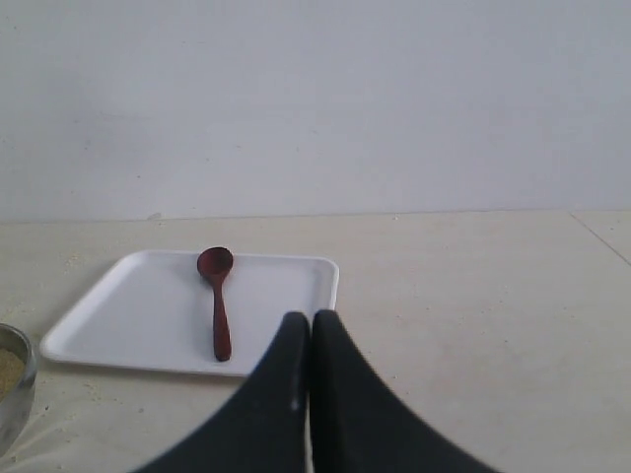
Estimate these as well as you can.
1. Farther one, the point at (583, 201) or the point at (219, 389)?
The point at (583, 201).
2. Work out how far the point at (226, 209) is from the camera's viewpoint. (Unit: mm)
About 701 mm.
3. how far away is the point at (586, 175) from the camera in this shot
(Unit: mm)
About 681 mm.
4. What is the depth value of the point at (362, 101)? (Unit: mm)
About 631 mm.
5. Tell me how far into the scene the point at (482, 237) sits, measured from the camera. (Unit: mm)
About 633 mm.
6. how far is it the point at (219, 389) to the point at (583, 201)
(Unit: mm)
About 572 mm.
